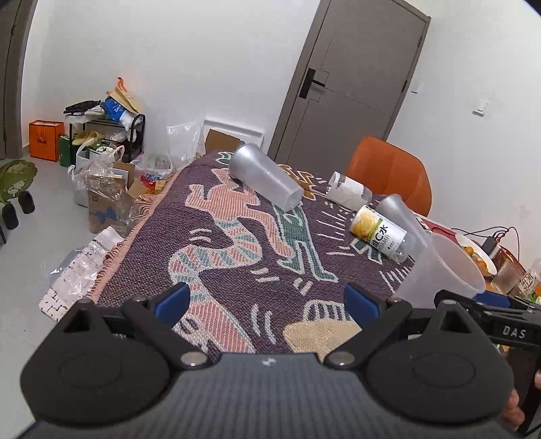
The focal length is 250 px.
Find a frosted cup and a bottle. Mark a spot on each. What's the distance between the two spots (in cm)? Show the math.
Frosted cup: pixel (250, 165), depth ≈ 48.5 cm
Bottle: pixel (371, 226), depth ≈ 44.9 cm
Offset across the image ≈ 25.8 cm
Depth offset = 48.5 − 44.9 = 3.6 cm
Distance = √(offset across the image² + depth offset²) = √(25.8² + 3.6²) = 26.0 cm
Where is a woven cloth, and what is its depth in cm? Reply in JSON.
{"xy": [267, 273], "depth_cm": 32.8}
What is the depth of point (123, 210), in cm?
114.0
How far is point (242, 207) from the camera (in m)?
0.44
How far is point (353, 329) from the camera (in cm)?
28.8
